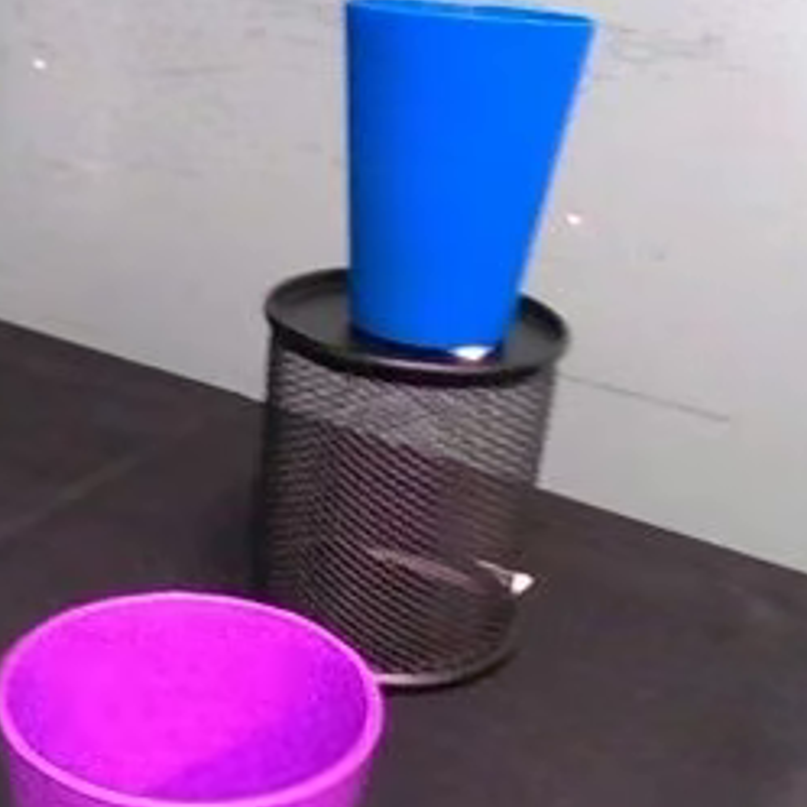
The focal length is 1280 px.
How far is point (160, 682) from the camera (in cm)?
24.2
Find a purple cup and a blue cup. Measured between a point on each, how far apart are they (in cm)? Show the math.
Purple cup: pixel (186, 730), depth ≈ 24.7 cm
Blue cup: pixel (461, 89), depth ≈ 30.0 cm
Offset in the image plane ≈ 15.6 cm
Depth offset = 30.0 − 24.7 = 5.3 cm
Total distance = √(offset in the image plane² + depth offset²) = √(15.6² + 5.3²) = 16.5 cm
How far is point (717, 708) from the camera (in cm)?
37.3
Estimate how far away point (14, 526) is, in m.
0.435
